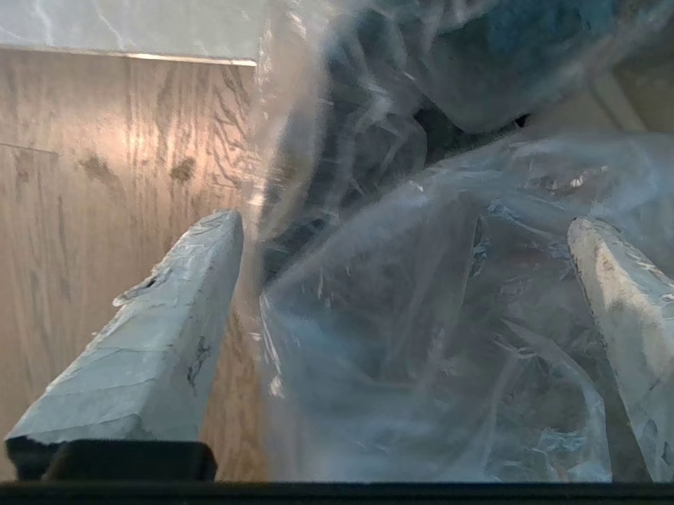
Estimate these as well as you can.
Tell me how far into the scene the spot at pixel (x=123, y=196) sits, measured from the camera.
58.6 cm

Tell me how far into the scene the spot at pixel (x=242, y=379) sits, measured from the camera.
55.9 cm

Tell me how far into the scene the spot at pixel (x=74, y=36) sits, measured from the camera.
57.0 cm

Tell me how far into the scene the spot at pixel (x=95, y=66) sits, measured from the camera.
56.5 cm

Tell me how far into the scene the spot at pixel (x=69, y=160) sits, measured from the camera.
61.8 cm

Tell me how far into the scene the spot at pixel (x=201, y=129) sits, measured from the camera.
51.2 cm

